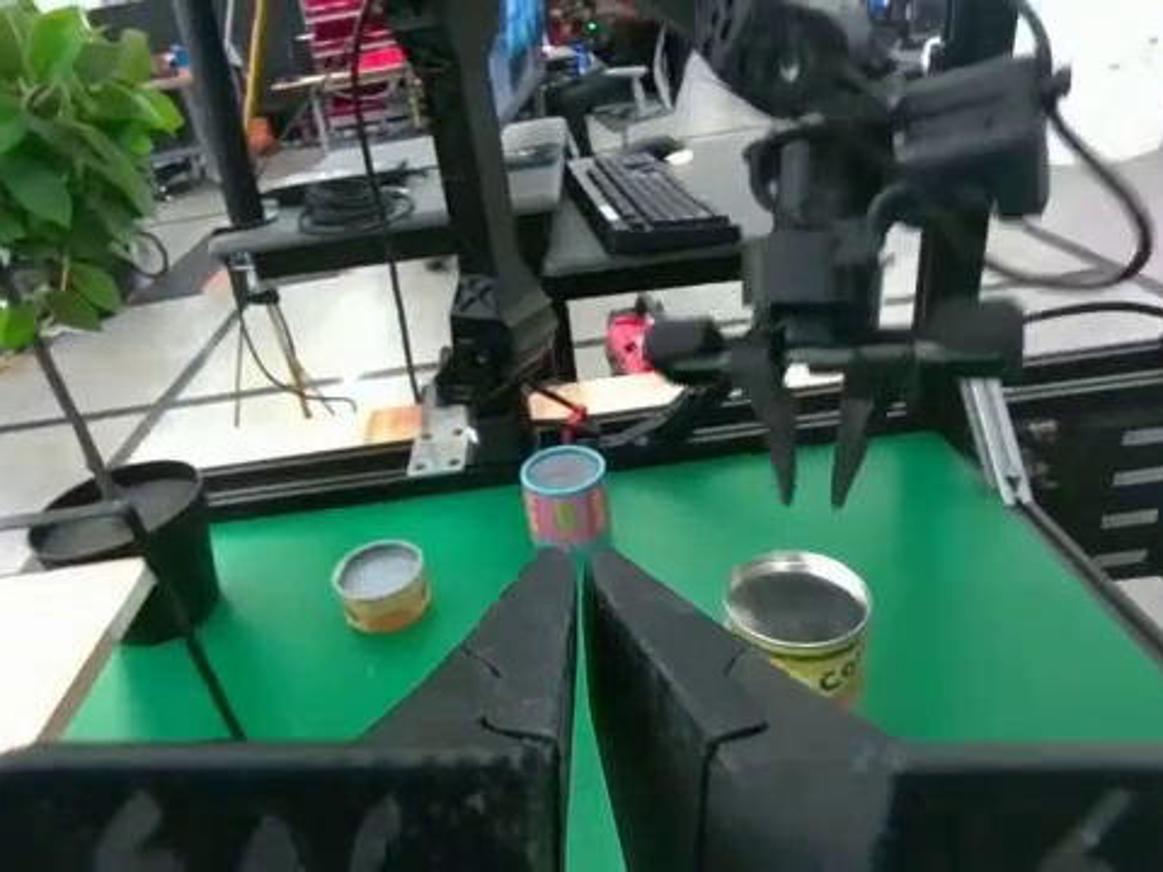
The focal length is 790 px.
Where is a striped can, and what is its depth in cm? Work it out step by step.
Position in the image: (560, 471)
Edges: (525, 501), (605, 495)
Size in pixels = sqrt((605 - 525)^2 + (501 - 495)^2) = 80 px
Physical size ≈ 5.7 cm
Depth = focal length * physical size / size in pixels = 790 * 5.7 / 80 = 56.3 cm
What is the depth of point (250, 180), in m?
1.033
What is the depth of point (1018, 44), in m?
0.518
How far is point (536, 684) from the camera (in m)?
0.067
